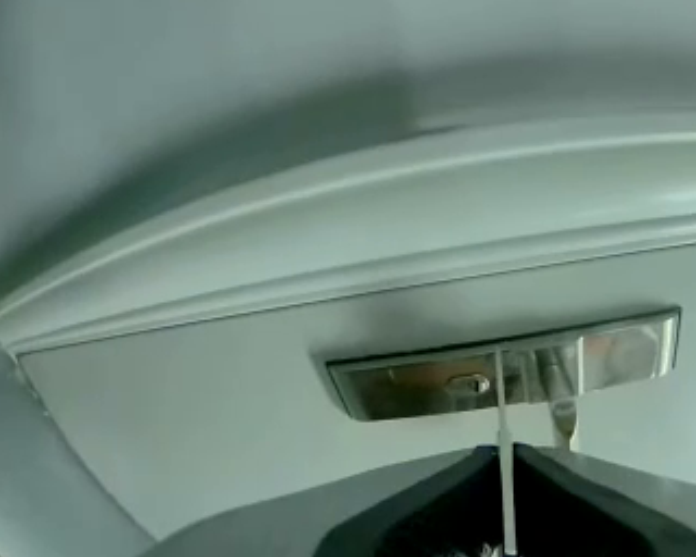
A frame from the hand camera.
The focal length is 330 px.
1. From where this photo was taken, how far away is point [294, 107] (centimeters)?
22.7 centimeters, roughly.
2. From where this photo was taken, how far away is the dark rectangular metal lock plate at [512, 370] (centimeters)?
24.4 centimeters, roughly.
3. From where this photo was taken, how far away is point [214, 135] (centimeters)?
25.1 centimeters, roughly.
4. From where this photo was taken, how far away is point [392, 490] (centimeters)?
7.4 centimeters, roughly.
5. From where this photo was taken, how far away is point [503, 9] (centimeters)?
16.1 centimeters, roughly.
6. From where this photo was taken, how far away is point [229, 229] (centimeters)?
26.4 centimeters, roughly.
